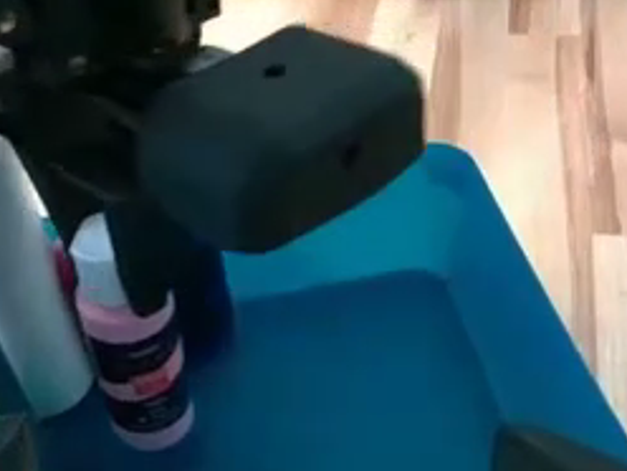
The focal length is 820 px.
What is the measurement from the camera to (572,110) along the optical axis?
0.499 m

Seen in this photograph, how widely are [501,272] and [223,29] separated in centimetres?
33.5

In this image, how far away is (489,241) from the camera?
35.2 centimetres

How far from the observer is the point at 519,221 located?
43.5 centimetres

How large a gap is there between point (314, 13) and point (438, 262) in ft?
0.877

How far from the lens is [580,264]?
41.0cm

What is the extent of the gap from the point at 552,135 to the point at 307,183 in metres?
0.338

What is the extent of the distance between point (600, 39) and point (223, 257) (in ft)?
0.993

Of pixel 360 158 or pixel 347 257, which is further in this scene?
pixel 347 257

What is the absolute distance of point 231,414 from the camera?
13.95 inches

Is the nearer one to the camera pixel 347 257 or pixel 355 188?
pixel 355 188

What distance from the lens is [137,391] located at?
294 mm

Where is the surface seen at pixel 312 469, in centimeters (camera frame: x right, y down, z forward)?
(-0.1, 9.6, 33.3)

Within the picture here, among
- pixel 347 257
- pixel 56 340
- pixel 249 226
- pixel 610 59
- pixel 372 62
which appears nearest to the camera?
pixel 249 226

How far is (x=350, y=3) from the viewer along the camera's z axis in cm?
60.7

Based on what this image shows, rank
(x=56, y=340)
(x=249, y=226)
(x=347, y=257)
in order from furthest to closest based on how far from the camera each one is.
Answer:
(x=347, y=257) → (x=56, y=340) → (x=249, y=226)

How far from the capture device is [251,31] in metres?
0.592

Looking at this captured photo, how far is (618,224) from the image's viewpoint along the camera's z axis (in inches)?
16.89

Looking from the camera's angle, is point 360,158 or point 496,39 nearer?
point 360,158

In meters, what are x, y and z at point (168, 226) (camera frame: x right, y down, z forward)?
(-0.045, -0.003, 0.252)

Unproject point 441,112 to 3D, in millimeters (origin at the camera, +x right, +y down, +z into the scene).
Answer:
(72, -71, 506)

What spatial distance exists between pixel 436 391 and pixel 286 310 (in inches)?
3.22

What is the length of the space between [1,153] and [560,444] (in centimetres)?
23.1
